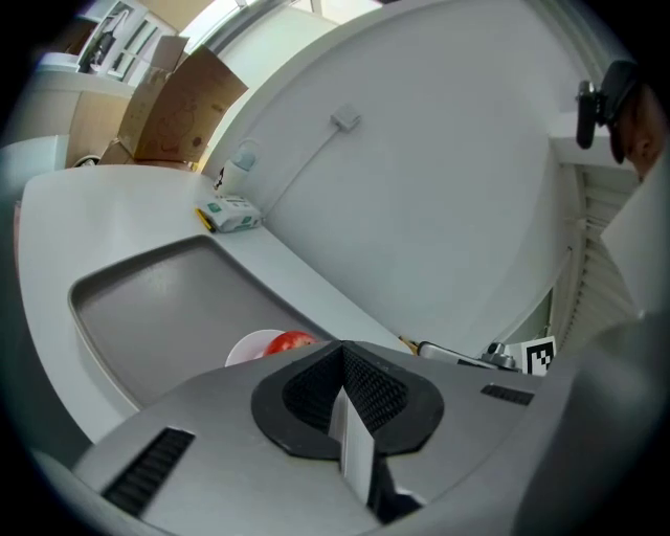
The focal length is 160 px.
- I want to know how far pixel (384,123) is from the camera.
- 46 cm
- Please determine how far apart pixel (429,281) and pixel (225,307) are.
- 81 cm
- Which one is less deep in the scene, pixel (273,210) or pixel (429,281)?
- Pixel (273,210)
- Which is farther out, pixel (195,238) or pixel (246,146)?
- Pixel (246,146)
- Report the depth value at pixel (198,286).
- 20 cm
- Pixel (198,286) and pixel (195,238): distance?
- 10 cm
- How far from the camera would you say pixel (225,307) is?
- 21 cm
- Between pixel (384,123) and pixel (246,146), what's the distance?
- 50 cm
